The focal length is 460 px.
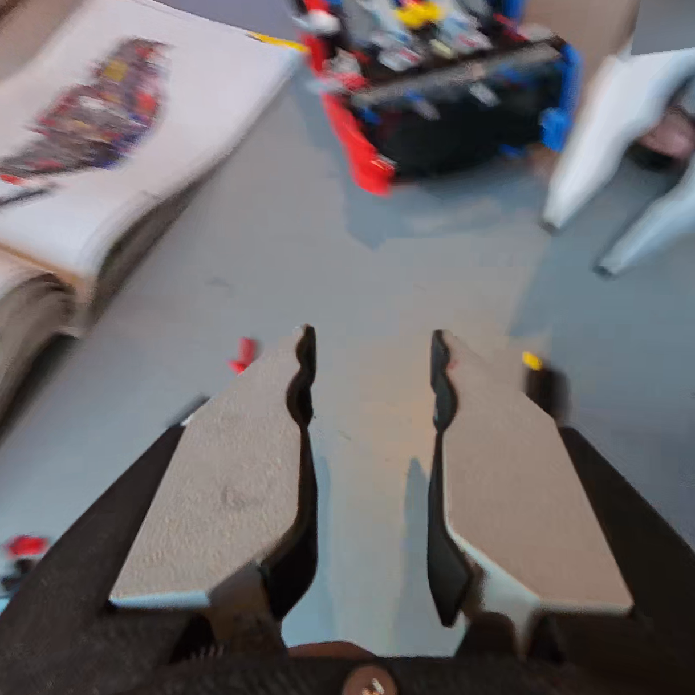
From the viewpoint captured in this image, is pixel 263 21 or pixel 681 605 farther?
pixel 263 21

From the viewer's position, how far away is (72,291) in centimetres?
26.4

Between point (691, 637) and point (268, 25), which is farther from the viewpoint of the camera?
point (268, 25)

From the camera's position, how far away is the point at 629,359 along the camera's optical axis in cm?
22.6

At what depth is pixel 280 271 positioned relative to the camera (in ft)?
0.907

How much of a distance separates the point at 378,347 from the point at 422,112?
120 mm

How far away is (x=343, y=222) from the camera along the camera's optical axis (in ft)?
0.943

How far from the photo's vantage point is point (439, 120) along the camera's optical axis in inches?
8.86

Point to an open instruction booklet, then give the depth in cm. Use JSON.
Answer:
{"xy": [76, 124], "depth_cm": 34.0}

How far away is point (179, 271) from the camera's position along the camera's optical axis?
285mm

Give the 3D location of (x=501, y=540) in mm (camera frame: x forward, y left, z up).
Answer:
(68, -24, -30)

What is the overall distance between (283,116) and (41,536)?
29.2cm

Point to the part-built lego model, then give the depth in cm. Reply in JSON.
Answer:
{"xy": [419, 24], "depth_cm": 26.4}

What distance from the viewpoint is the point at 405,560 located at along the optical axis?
198 mm

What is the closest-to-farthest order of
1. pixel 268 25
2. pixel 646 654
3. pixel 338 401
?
pixel 646 654 < pixel 338 401 < pixel 268 25

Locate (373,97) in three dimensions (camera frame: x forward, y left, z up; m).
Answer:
(0.227, -0.014, 0.118)

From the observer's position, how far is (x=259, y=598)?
0.218ft

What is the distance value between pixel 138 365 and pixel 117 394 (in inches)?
0.74

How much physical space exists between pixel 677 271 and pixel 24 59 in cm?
49.5
